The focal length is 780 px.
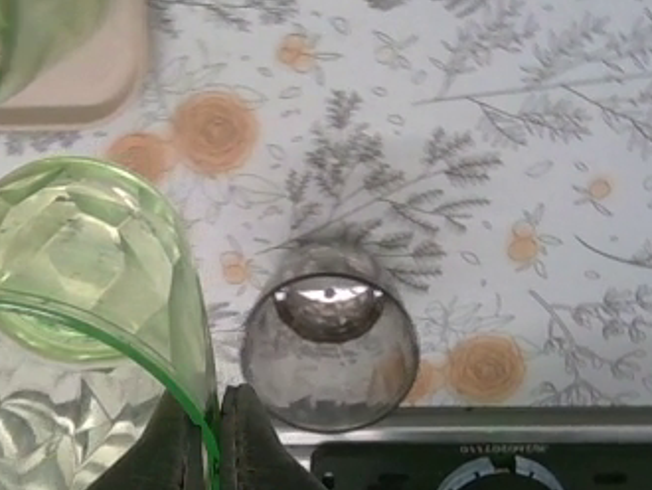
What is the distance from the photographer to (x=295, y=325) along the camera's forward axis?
1.301 feet

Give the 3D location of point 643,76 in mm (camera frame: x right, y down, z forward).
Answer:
(136, -72, 360)

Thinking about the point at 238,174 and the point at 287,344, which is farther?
the point at 287,344

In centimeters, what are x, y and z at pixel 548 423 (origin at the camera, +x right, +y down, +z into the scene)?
(11.5, 9.4, 41.8)

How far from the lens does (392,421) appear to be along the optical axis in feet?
1.372

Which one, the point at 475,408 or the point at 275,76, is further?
the point at 475,408

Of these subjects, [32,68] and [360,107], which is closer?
[32,68]

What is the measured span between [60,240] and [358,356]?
11.12 inches

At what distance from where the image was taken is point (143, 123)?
367mm

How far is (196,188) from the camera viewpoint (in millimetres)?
377

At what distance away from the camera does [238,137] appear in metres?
0.369

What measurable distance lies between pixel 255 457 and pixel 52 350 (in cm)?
8.5

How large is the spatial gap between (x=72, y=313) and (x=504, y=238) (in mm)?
298

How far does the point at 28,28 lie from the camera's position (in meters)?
0.232

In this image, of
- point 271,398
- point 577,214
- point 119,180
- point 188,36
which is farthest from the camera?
point 271,398

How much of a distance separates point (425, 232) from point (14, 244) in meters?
0.273

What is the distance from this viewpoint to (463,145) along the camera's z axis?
1.213 ft

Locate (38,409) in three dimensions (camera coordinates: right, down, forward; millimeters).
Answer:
(-61, 35, 158)

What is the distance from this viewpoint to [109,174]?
17.3 centimetres

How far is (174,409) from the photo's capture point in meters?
0.118

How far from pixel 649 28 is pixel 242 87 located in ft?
0.577

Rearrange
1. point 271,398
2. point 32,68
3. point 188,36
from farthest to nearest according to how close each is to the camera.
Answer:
point 271,398
point 188,36
point 32,68

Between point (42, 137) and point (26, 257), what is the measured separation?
266 millimetres
